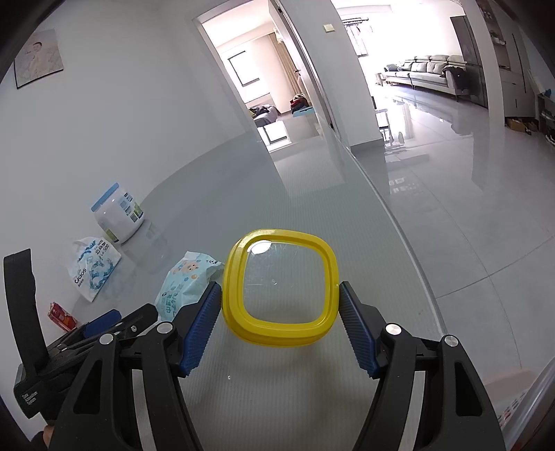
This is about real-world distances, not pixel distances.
- distance from the spot at column 388, row 133 to the spot at column 271, row 216? No need to be exact. Write numbers in words.
- two hundred forty-nine centimetres
- what is distance of the spot at column 326, row 59 to the camera
No need to be exact. Write numbers in words.
- one hundred thirty-six centimetres
- depth from camera for the spot at column 194, row 354
No need to be exact. Write numbers in words.
- seven centimetres
- So how far away from us is the spot at column 345, row 292 in this picture? No need to be exact. Write numbers in words.
- eleven centimetres
- ok so the spot at column 219, row 220 and the spot at column 409, row 139, which one is further away from the camera in this shot
- the spot at column 409, row 139
